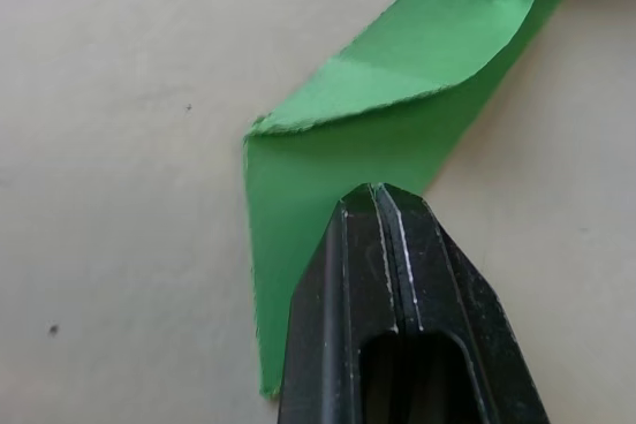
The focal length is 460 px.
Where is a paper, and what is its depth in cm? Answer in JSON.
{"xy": [369, 120], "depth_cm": 10.3}
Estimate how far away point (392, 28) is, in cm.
11.7
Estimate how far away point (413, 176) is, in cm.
10.1
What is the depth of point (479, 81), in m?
0.113
